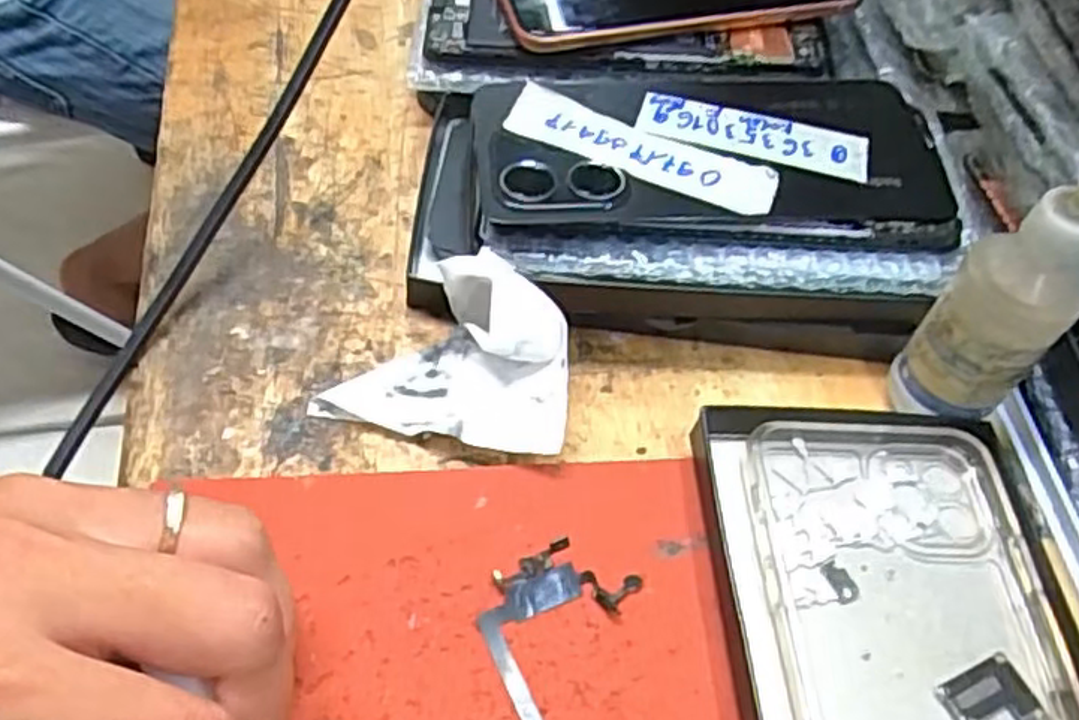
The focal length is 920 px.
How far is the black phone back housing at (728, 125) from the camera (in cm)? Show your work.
Edge pixels: (472, 154), (945, 167)
Physical size ~ 16.6 cm
Size in the image = sqrt((945 - 472)**2 + (167 - 154)**2) = 473 px
Depth = focal length * physical size / size in the image = 920 * 16.6 / 473 = 32.3 cm
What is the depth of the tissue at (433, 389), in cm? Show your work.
Edge pixels: (308, 405), (568, 405)
Physical size ~ 8.3 cm
Size in the image = 568 - 308 = 260 px
Depth = focal length * physical size / size in the image = 920 * 8.3 / 260 = 29.4 cm
